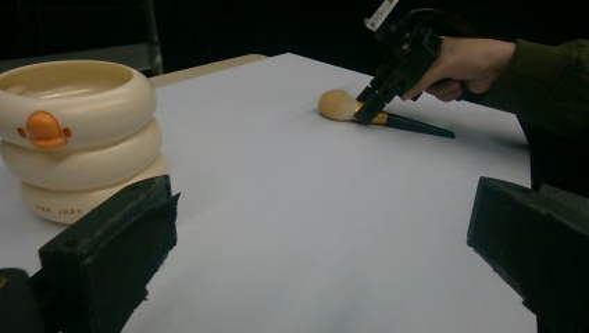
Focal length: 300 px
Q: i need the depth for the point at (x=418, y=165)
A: 0.354 metres.
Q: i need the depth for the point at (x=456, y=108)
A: 0.520 metres.
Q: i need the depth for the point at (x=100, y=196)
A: 0.214 metres.
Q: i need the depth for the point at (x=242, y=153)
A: 0.336 metres.
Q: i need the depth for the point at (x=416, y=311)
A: 0.201 metres.
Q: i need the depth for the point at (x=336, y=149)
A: 0.365 metres.
